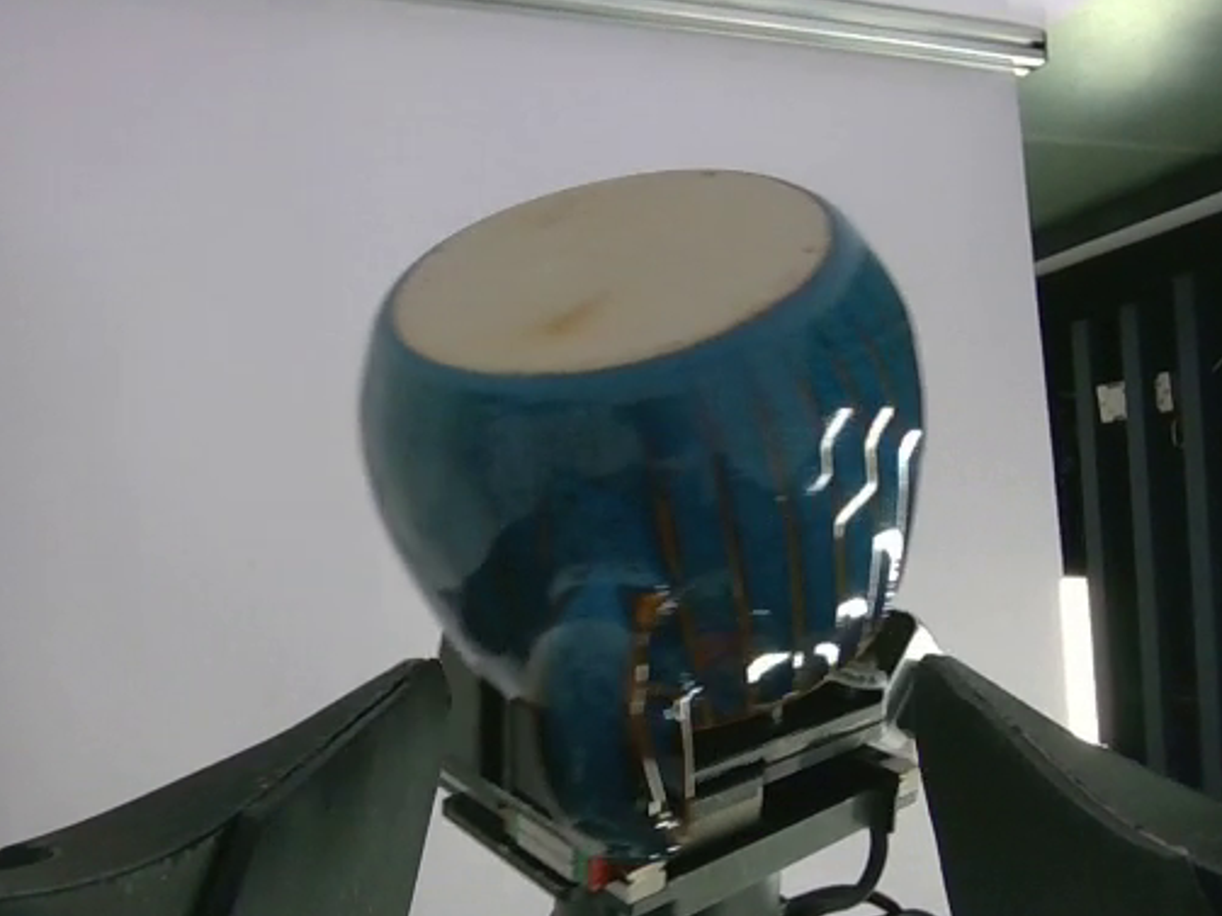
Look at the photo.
Would the thin metal bar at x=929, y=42 get closer to the centre if the camera's view shifted right?
Answer:
yes
Sweeping sideways from the photo's centre, which direction gets you to the thin metal bar before you hit the edge, right or left?
Answer:
right
